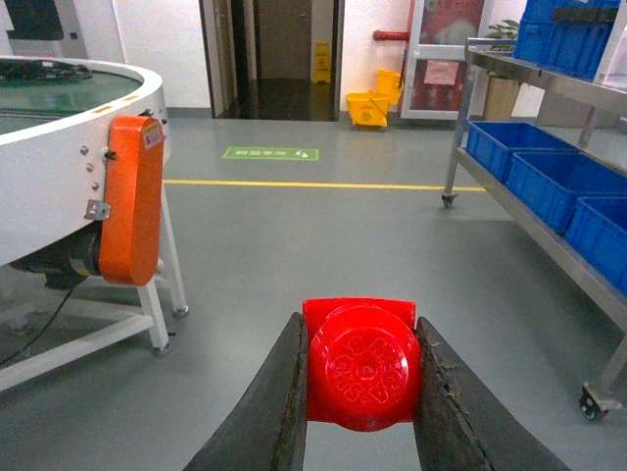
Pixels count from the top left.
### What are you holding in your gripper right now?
A round, shiny red object

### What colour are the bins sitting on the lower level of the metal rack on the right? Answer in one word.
Blue

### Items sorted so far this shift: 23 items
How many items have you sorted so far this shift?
I have sorted 23 items so far this shift.

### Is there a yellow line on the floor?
Yes, across the floor

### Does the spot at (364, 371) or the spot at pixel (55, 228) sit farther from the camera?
spot at pixel (55, 228)

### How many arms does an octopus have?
An octopus has eight arms.

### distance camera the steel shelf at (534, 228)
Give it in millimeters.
1519

